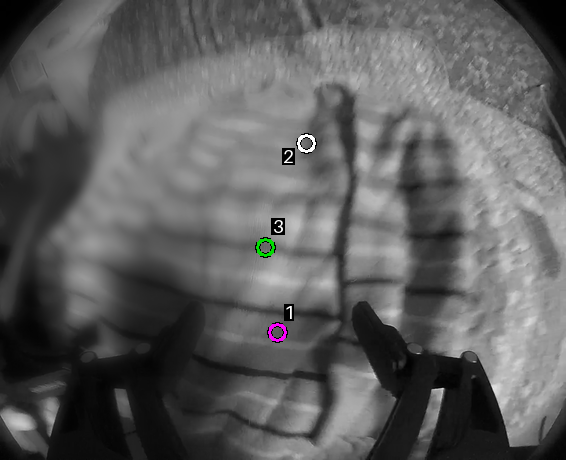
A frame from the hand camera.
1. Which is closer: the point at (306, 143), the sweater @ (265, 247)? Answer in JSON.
{"answer": "sweater @ (265, 247)"}
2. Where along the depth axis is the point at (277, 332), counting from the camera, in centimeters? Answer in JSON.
{"answer_cm": 11.4}
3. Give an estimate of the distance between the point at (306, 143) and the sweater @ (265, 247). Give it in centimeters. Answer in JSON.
{"answer_cm": 11.3}
